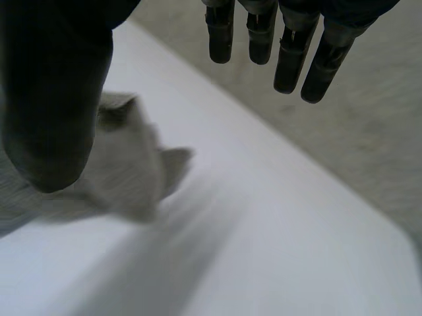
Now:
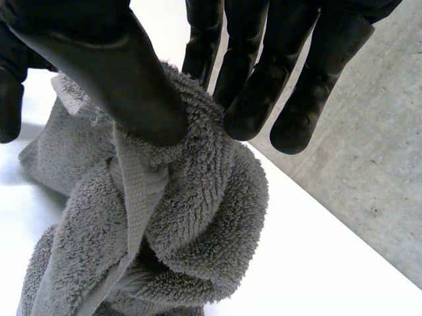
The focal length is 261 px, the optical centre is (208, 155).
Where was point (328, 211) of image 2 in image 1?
[252, 113]
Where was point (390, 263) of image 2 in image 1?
[302, 150]
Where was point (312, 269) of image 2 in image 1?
[227, 165]
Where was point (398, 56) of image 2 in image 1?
out of view
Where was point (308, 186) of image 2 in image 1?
[234, 91]
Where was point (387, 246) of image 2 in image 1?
[300, 137]
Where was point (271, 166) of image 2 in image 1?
[198, 75]
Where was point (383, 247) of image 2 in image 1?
[297, 138]
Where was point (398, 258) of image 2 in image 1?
[308, 145]
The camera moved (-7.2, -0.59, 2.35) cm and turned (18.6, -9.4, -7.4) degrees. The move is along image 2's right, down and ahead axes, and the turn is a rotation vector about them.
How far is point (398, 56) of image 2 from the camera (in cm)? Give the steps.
Same point in image 1: out of view, so can't triangulate
Depth by eye ≈ 59.1 cm
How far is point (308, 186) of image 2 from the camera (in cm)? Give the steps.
Same point in image 1: (234, 91)
Lens distortion: small
Corrected for the turn = (234, 91) rotated by (-18.6, 9.4, 7.4) degrees = (280, 183)
Shift in x = 280 - 308 = -28 px
Pixels from centre = 280 - 208 = 72 px
Depth = (focal length * move right - pixels from centre * move ahead) / shift = (261 * (-7.2) - 72 * 2.35) / (-28) = (-1879.2 - 169.2) / (-28) = -2048.4 / (-28) = 73.2 cm
